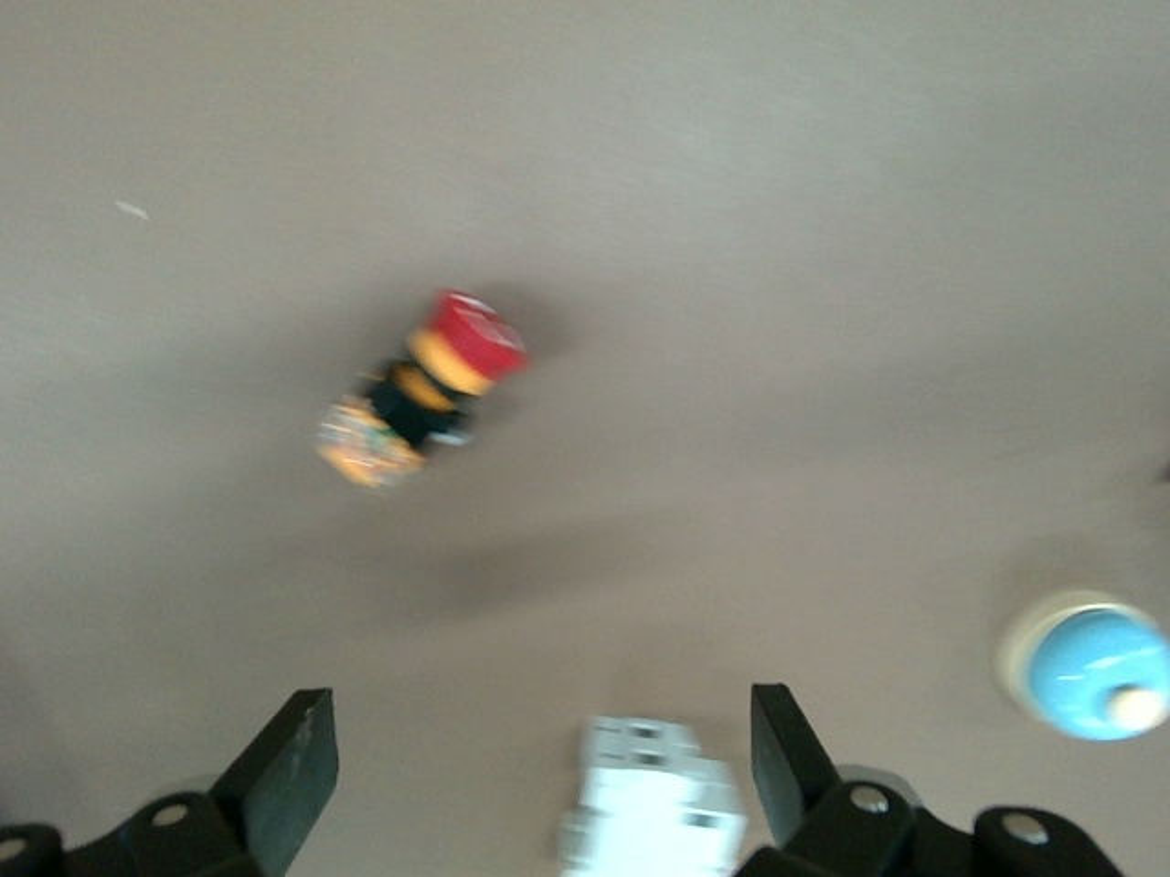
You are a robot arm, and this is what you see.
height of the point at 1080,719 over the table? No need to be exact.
Its height is 33 millimetres.
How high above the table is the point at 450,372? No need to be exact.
It's 30 millimetres up.
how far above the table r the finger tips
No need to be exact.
I'd estimate 142 millimetres.
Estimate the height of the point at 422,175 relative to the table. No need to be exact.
It's 0 millimetres up.
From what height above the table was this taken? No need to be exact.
The camera is at 283 millimetres.
